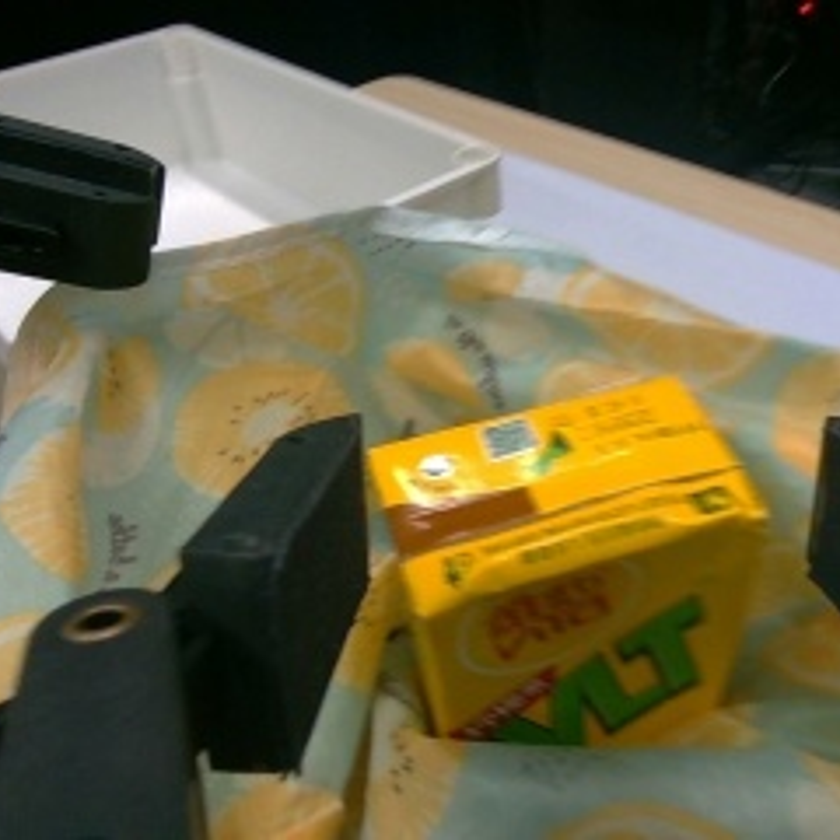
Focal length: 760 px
Can you estimate how wide the carton actually is?
[A] 6 centimetres
[B] 14 centimetres
[C] 29 centimetres
[D] 3 centimetres
Answer: A
